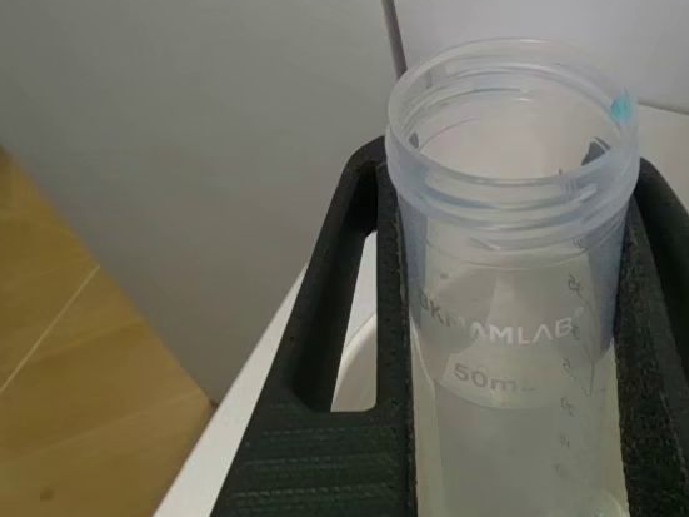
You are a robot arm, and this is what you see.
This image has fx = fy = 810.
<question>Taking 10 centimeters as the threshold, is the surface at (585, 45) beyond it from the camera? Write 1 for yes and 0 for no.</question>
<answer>1</answer>
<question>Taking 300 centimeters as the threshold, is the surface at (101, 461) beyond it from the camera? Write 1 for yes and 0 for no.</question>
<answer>0</answer>
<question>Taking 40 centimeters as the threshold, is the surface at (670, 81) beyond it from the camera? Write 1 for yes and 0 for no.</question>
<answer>0</answer>
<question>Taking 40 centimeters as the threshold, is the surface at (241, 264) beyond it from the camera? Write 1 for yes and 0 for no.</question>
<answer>1</answer>
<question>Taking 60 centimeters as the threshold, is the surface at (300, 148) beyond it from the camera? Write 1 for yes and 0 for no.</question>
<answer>0</answer>
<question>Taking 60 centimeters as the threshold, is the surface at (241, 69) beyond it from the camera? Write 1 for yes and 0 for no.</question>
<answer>0</answer>
